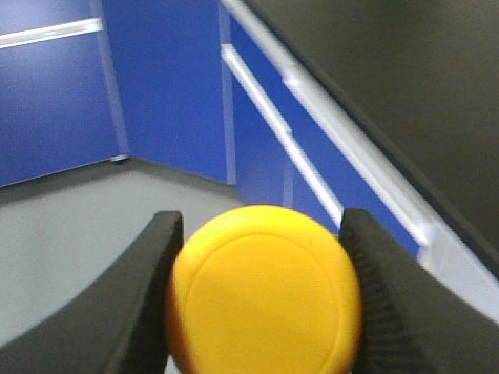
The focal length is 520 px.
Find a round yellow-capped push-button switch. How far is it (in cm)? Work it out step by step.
Pixel: (265, 302)
Edges: (167, 296), (359, 296)
Span in the image = 359 − 167 = 192 px
Real span ≈ 3.6 cm
Depth = focal length × real span / span in the image = 520 × 3.6 / 192 = 9.8 cm
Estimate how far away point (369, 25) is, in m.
0.797
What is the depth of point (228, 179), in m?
1.502
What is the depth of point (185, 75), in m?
1.355
